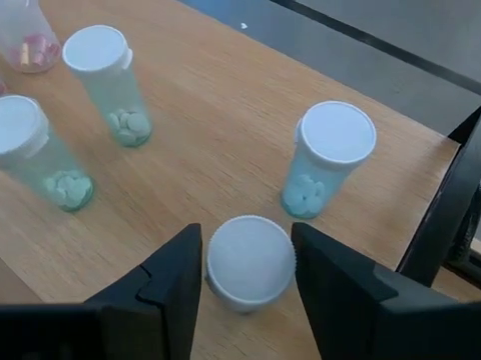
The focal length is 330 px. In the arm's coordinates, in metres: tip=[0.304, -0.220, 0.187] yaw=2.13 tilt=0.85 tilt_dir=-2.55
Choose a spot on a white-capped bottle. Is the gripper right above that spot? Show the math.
White-capped bottle: at (250, 262)
Where the gripper would land: (252, 235)
Error right in the image ≈ -0.002 m
Error up in the image ≈ -0.013 m
Image right, in the arm's axes = (cos(yaw), sin(yaw)) = (cos(2.13), sin(2.13)) = (-0.531, 0.848)
Image up, in the arm's axes = (-sin(yaw), cos(yaw)) = (-0.848, -0.531)
Move = error right * image right + error up * image up = -0.002 * (-0.531, 0.848) + (-0.013) * (-0.848, -0.531) = (0.012, 0.005) m
Goal = tip + move = (0.304, -0.220) + (0.012, 0.005) = (0.316, -0.215) m
Distance to move = sqrt(0.012^2 + 0.005^2) = 0.013 m
Lined up (within 0.02 m)? 0.013 < 0.02, so yes
